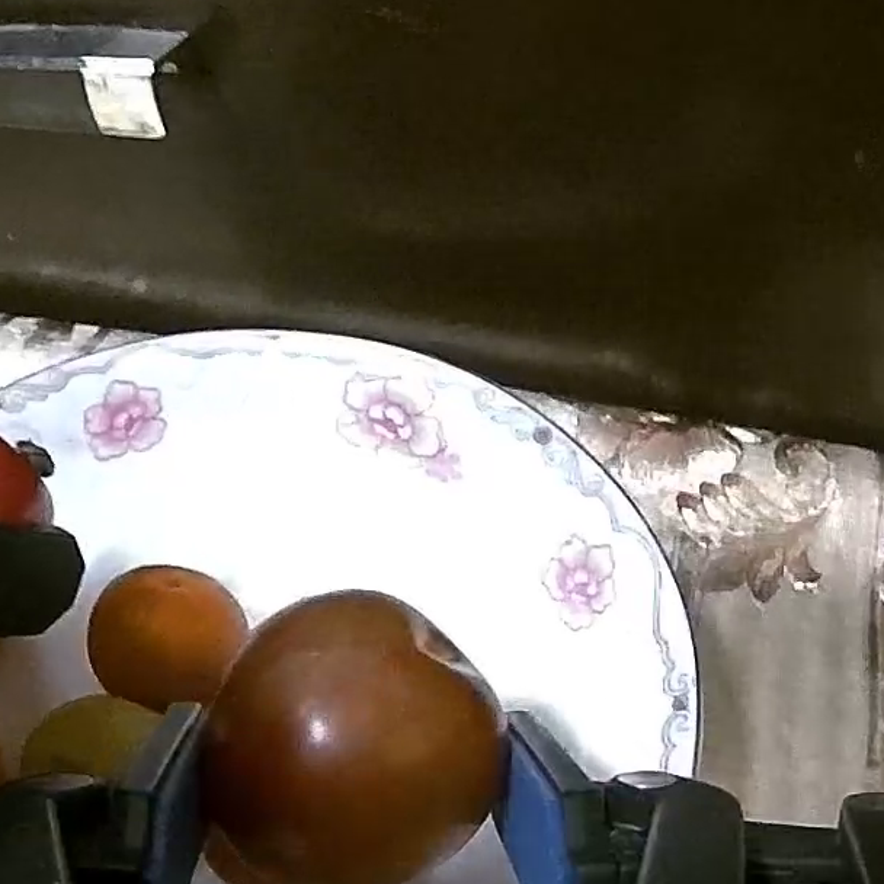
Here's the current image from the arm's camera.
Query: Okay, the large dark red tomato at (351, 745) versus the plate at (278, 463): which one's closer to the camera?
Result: Closer: the large dark red tomato
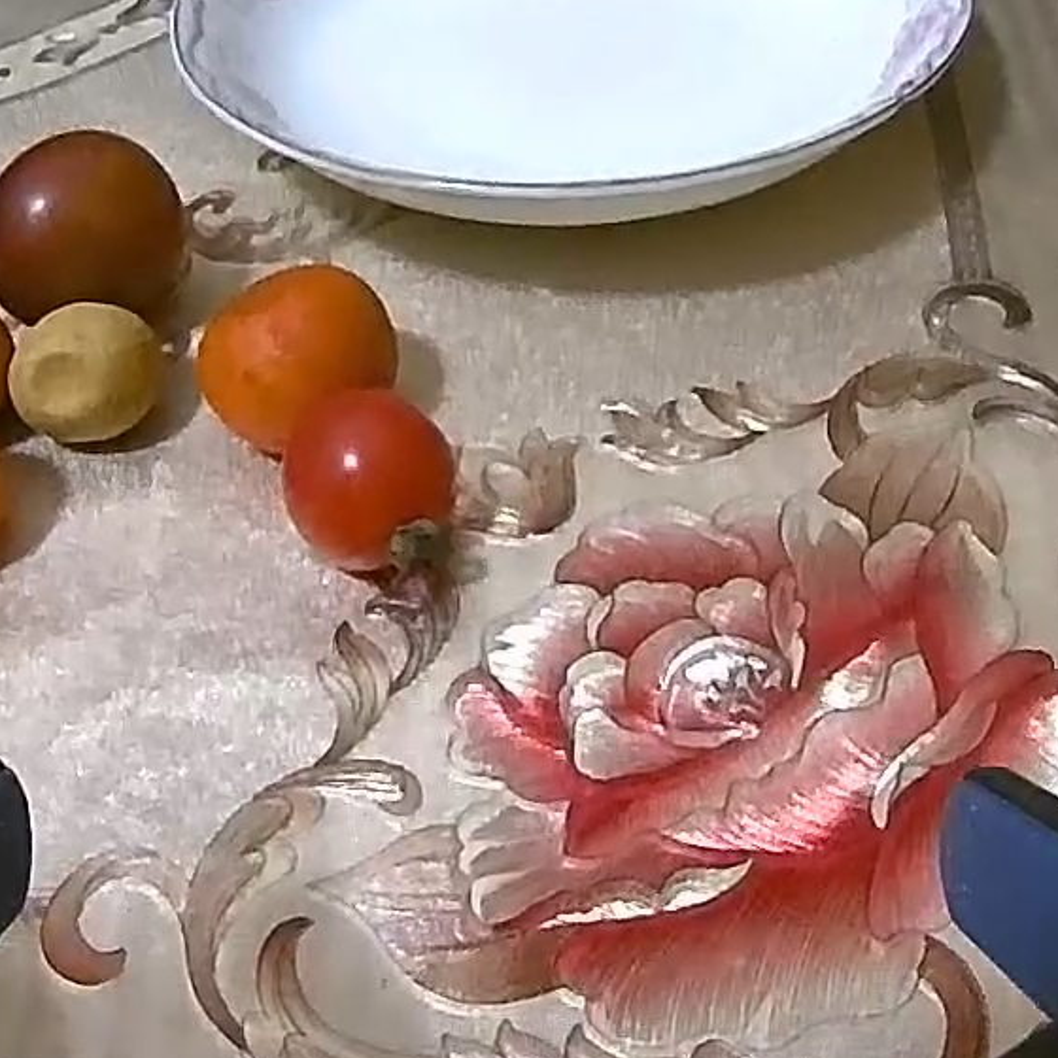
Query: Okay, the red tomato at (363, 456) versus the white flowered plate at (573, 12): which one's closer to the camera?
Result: Closer: the red tomato
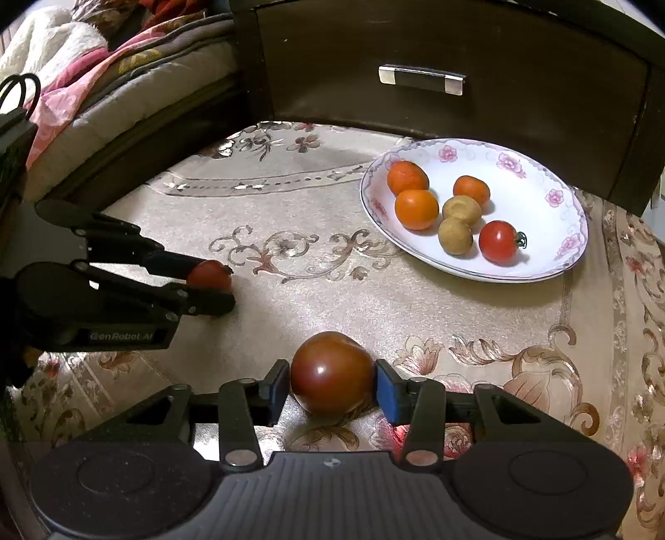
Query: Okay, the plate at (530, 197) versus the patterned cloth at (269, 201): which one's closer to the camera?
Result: Closer: the plate
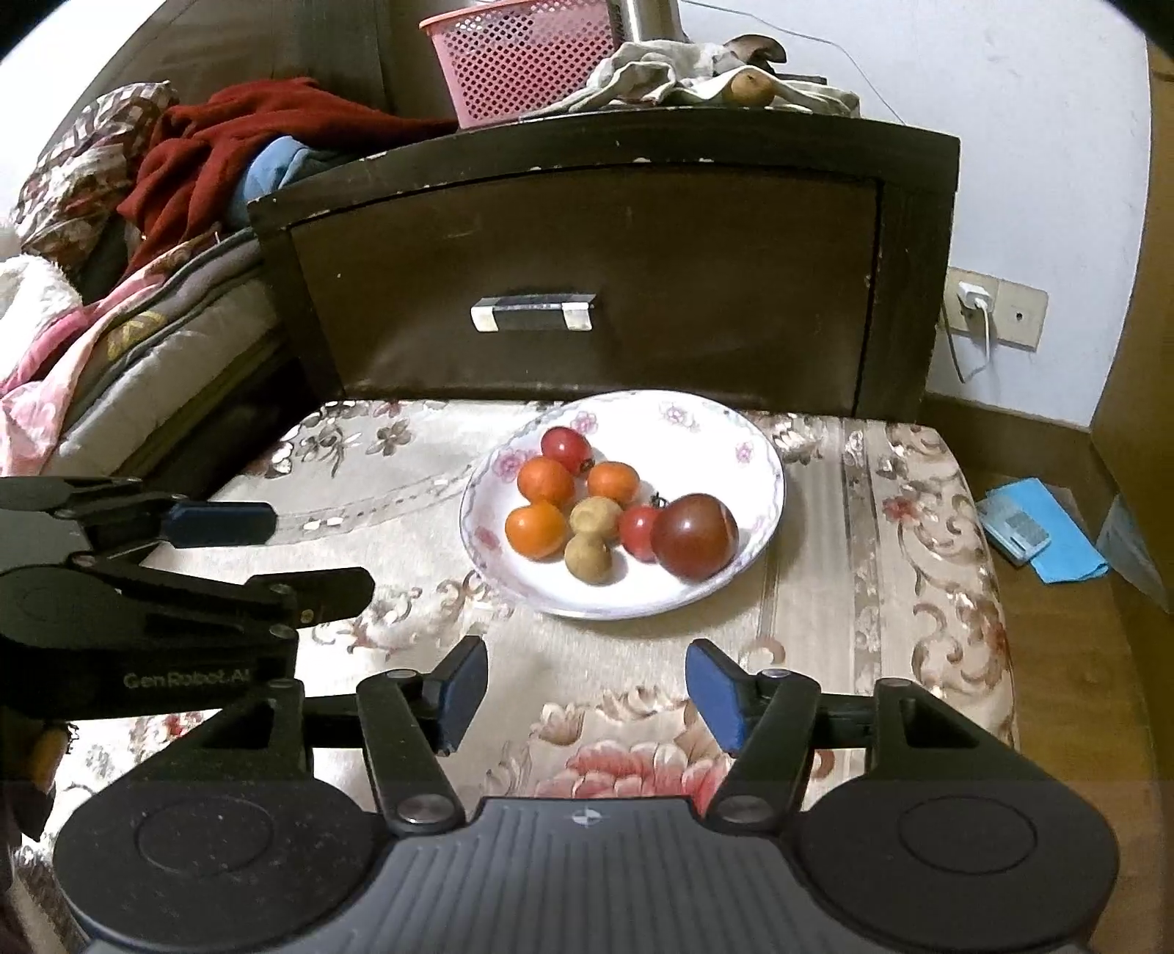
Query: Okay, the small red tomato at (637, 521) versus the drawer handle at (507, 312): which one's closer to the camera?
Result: Closer: the small red tomato
